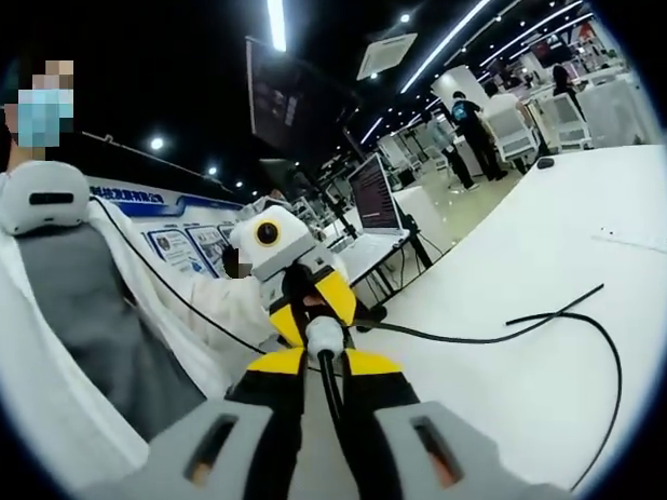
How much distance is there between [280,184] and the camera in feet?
4.946

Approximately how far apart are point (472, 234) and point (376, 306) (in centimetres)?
40.9

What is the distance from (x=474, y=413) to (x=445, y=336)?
0.644ft

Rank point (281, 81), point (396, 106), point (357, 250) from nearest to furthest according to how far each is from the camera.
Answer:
1. point (281, 81)
2. point (357, 250)
3. point (396, 106)

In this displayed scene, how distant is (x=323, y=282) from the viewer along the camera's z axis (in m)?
0.175

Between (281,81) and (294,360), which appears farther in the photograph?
(281,81)

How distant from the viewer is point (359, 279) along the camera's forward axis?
609mm

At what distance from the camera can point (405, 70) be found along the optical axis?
12.421 feet

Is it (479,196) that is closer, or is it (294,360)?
(294,360)

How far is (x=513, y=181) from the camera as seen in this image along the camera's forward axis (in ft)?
7.571

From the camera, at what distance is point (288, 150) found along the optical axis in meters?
0.921

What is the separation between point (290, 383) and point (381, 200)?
66.4cm

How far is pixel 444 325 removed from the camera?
435mm

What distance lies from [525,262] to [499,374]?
0.941 feet

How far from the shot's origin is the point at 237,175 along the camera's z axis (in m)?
4.545

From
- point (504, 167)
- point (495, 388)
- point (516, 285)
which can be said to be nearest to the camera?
point (495, 388)

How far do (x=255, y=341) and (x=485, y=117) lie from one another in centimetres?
302.8

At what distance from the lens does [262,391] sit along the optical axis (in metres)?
0.069

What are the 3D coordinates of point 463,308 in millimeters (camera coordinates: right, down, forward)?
(290, 130, 437)

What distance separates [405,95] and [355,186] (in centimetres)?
601.0

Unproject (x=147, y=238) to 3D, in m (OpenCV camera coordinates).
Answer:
(-2.064, -0.132, 1.902)

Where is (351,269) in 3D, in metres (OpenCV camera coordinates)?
(0.054, 0.059, 0.690)

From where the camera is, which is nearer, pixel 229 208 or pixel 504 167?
pixel 504 167
